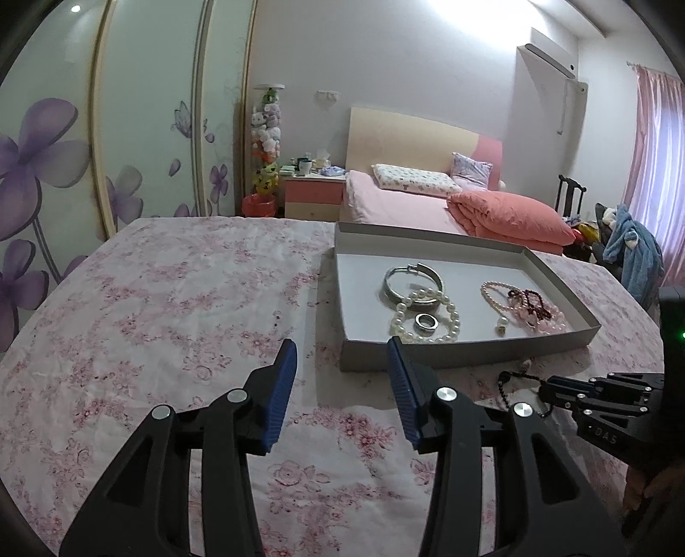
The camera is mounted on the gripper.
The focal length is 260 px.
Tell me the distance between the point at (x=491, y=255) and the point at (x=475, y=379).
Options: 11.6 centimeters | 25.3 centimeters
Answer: 25.3 centimeters
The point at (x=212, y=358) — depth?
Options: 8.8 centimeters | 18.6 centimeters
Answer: 18.6 centimeters
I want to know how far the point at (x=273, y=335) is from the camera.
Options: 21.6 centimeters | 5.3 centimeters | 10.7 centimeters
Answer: 21.6 centimeters
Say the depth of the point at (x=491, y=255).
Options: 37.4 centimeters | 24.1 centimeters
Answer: 37.4 centimeters
